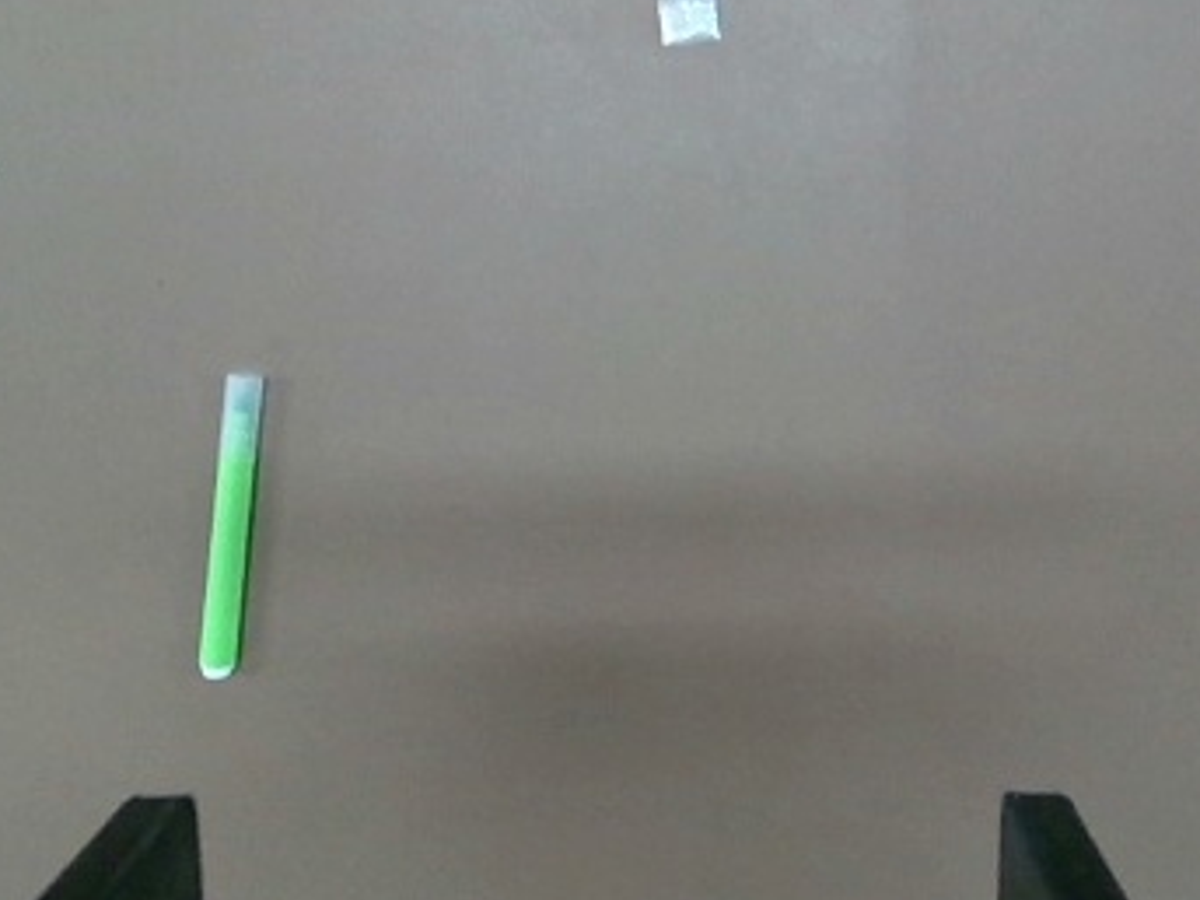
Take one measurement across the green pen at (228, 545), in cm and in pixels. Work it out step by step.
True span ~ 13.2 cm
Edge pixels: (217, 678), (244, 375)
Apparent span = sqrt((244 - 217)**2 + (678 - 375)**2) = 304 px
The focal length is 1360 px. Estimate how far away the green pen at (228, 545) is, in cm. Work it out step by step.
Depth = focal length * true span / apparent span = 1360 * 13.2 / 304 = 59.1 cm
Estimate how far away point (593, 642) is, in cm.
58.6
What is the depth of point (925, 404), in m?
0.575
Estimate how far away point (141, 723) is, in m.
0.594
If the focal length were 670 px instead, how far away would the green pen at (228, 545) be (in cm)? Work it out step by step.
Depth = focal length * true span / apparent span = 670 * 13.2 / 304 = 29.1 cm
